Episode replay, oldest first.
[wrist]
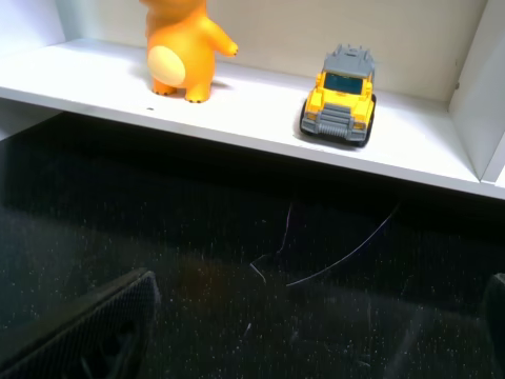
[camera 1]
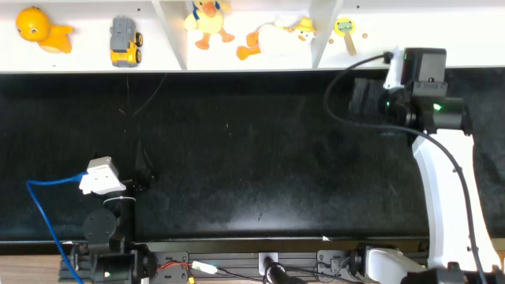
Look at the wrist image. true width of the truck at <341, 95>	0.05 m.
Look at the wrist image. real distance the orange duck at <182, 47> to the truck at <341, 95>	0.15 m.
